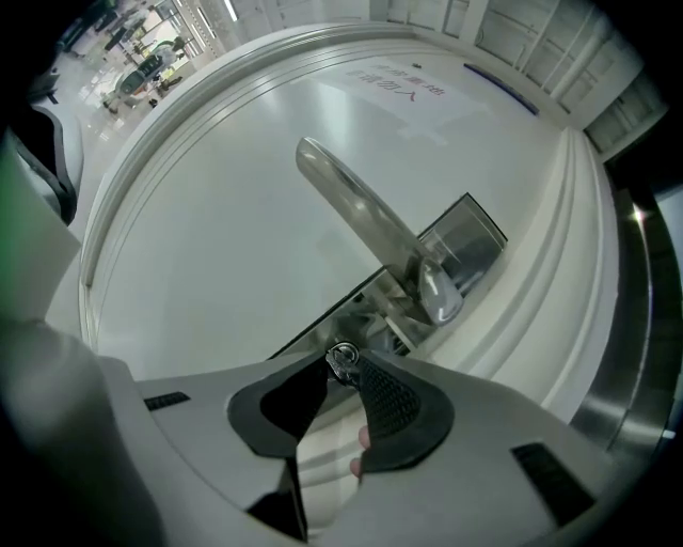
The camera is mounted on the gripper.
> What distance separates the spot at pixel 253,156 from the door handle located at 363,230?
The distance is about 8.4 inches.
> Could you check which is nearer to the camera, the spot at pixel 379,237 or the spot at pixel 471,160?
The spot at pixel 379,237 is nearer.
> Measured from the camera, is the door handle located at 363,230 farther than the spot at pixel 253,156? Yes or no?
No.
